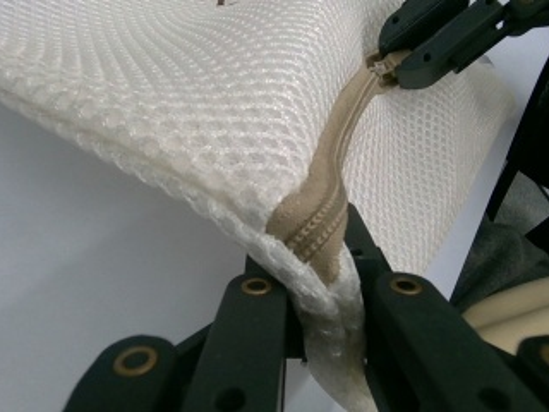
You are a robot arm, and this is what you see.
<question>What is the distance between the camera and the surface at (x=429, y=126)?</question>
<answer>171 millimetres</answer>
<question>Measure the straight-line distance from the surface at (x=433, y=69) to the surface at (x=541, y=18).</question>
<answer>39 millimetres</answer>
<question>camera distance: the surface at (x=115, y=232) less than the surface at (x=541, y=18)? Yes or no?</question>
<answer>Yes</answer>
<question>As seen in the photo, which lies farther from the camera: the surface at (x=295, y=261) or the surface at (x=84, y=260)?</question>
<answer>The surface at (x=84, y=260)</answer>
